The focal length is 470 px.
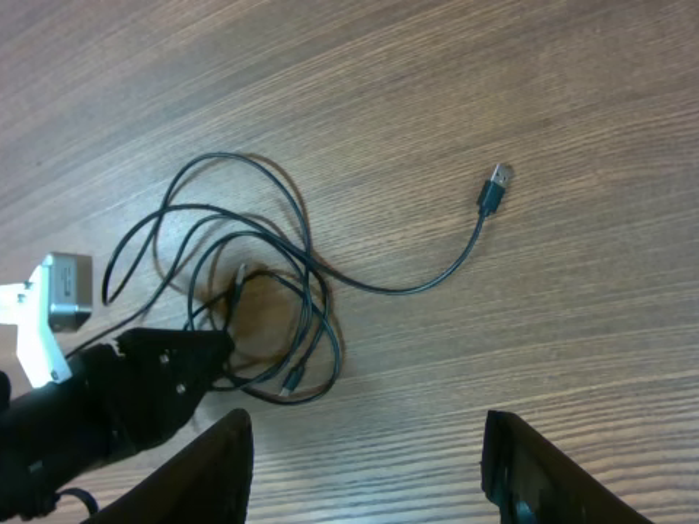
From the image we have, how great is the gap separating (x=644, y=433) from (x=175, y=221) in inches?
14.59

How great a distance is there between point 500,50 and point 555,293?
163 mm

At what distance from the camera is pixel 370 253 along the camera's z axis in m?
0.338

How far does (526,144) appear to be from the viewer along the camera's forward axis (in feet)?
0.983

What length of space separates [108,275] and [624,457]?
0.418 meters

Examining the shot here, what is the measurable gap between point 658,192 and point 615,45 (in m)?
0.095

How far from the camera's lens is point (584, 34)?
0.285m

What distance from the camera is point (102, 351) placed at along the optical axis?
10.79 inches

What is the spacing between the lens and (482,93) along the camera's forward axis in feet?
1.010

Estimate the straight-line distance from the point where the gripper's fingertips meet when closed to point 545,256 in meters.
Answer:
0.240

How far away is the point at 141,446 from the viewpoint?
27.0cm

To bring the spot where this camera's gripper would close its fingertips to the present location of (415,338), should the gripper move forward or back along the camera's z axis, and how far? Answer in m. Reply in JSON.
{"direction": "forward", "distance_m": 0.234}

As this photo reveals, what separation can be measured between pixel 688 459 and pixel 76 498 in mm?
491

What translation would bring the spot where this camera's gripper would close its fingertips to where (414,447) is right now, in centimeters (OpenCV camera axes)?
(4.1, 9.7, 23.8)

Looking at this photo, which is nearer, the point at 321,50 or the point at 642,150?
the point at 642,150

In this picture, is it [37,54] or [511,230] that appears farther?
[37,54]

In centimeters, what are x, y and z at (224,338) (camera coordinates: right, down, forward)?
(-8.8, 5.4, 34.2)

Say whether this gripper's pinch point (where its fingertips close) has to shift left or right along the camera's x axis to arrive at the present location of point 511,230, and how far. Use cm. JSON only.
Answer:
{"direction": "right", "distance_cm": 10.2}

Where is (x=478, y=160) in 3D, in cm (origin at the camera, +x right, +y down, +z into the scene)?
(8.6, -6.7, 31.0)

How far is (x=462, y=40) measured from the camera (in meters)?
0.311

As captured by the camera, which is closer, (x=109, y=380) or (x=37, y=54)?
(x=109, y=380)

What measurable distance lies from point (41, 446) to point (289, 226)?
0.199 meters

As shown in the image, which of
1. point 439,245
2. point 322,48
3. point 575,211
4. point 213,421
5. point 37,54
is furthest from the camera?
point 37,54

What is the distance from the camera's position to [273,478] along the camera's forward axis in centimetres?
37.1

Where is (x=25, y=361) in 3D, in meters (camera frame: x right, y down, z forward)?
(-0.187, 0.058, 0.282)

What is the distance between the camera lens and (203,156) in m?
0.382

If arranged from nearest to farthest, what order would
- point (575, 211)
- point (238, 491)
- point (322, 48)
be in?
point (238, 491), point (575, 211), point (322, 48)
